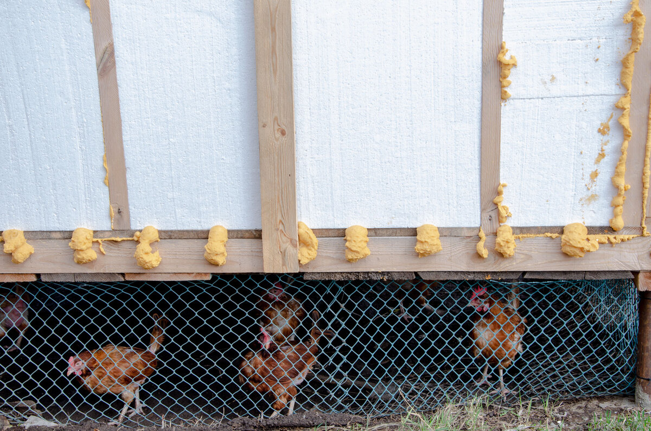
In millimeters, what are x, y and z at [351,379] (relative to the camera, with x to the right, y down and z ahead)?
(190, 1185, 2818)

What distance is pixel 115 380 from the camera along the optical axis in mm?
2527

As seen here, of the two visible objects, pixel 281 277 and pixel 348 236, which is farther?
pixel 281 277

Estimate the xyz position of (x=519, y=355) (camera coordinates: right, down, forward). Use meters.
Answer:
(1.46, 1.06, 2.94)

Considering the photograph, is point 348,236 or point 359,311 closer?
point 348,236

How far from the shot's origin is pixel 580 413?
231 cm

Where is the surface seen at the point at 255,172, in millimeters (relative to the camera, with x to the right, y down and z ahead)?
(-369, -230, 2062)

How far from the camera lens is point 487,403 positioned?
2400mm

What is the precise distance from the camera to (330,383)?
2.78m

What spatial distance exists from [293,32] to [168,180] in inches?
39.7

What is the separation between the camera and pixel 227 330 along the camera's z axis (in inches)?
131

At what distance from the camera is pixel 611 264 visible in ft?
6.77

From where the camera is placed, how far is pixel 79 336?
329 cm

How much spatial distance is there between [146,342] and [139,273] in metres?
1.29

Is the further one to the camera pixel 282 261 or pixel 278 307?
pixel 278 307

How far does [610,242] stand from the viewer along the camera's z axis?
2.02 m

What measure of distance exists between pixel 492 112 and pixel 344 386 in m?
2.03

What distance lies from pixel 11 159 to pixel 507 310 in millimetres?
3205

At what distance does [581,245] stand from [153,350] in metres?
2.73

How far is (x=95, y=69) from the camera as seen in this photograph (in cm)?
201

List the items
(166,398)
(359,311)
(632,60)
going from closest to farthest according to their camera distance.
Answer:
(632,60) < (166,398) < (359,311)

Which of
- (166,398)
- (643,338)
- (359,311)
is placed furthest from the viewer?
(359,311)

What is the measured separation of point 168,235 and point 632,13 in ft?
8.38
